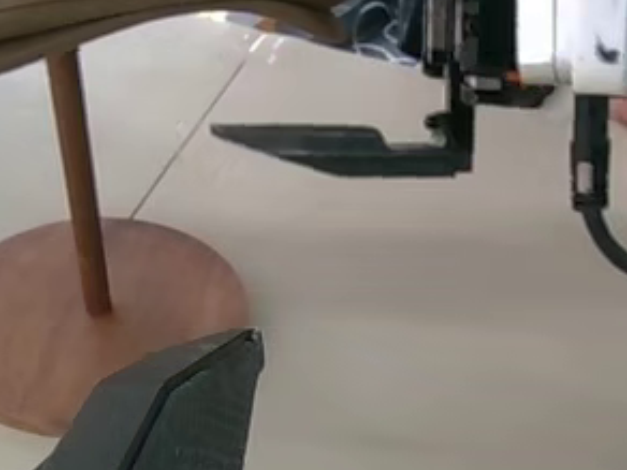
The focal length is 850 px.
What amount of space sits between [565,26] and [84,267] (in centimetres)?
23.8

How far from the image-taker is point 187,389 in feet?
0.264

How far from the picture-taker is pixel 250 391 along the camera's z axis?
0.105m

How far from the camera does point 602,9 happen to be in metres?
0.262

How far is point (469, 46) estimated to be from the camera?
0.291 metres

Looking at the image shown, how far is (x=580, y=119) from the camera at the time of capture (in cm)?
28.3

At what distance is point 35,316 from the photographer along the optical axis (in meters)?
0.415

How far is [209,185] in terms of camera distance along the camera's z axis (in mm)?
532

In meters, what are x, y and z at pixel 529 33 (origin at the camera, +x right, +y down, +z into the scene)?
(0.071, -0.066, 0.275)

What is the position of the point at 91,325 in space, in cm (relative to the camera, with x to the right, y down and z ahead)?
(-10.2, 4.3, 41.4)

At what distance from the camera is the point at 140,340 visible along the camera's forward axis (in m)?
0.409

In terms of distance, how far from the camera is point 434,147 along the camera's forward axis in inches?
13.02

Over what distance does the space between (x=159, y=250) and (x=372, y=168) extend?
160 mm

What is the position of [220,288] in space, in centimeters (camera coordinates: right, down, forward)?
(-4.6, 2.8, 44.1)
